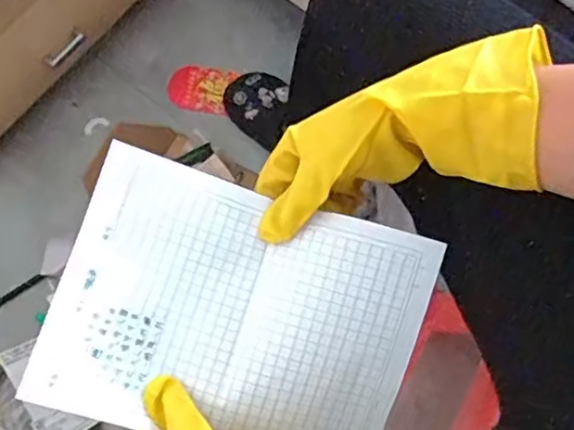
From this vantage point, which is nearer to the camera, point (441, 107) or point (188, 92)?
point (441, 107)

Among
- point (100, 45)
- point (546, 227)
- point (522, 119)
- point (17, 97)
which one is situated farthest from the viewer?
point (100, 45)

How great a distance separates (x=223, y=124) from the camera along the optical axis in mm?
1016

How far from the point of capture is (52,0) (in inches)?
34.59

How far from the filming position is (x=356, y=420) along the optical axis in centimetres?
45.1

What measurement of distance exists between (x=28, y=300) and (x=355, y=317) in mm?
668

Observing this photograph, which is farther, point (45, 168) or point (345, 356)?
point (45, 168)

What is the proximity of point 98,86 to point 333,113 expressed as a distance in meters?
0.692

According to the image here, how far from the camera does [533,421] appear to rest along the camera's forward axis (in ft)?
1.325

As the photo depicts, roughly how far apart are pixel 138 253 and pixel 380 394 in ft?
0.685

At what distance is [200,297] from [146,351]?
5.5cm

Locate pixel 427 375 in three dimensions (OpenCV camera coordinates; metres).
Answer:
(0.209, 0.238, 0.890)

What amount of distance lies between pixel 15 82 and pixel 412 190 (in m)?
0.652

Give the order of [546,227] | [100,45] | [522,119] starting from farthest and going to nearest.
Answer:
[100,45] → [546,227] → [522,119]

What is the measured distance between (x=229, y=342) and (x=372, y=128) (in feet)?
0.606

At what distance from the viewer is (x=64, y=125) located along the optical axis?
3.345 ft

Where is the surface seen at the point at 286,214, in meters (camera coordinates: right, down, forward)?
(-0.001, 0.000, 0.446)

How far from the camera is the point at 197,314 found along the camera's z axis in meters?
0.448

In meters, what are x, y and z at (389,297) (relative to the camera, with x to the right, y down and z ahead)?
(0.076, 0.060, 0.444)

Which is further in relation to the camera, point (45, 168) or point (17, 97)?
point (45, 168)

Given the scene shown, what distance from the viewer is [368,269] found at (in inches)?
17.43

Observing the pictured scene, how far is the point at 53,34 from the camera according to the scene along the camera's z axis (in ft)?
2.947

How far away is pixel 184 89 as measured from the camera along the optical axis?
40.60 inches
